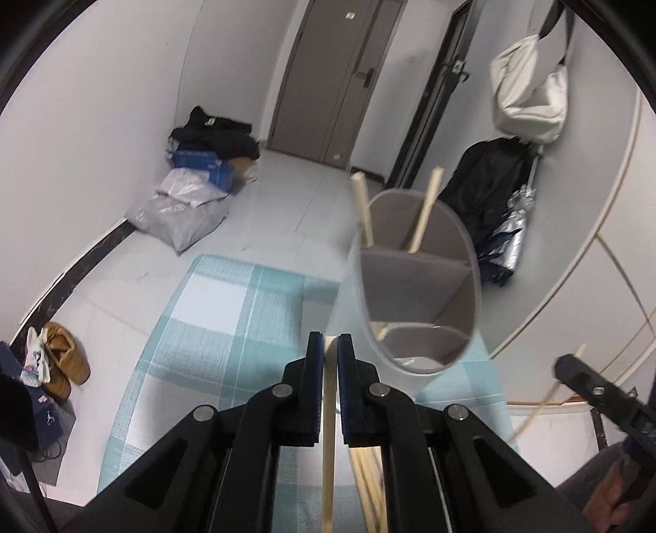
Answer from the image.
> Depth of the holder from the viewer? Report lengths in meters.
0.187 metres.
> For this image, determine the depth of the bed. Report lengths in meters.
I can't see the bed here.
> The spot at pixel 434,141: more than 0.57 metres from the lens or not? Return a boolean.
True
> Please estimate how far the spot at pixel 283,482 lies from the spot at pixel 190,158. Report lengths in meters.
1.260 metres.
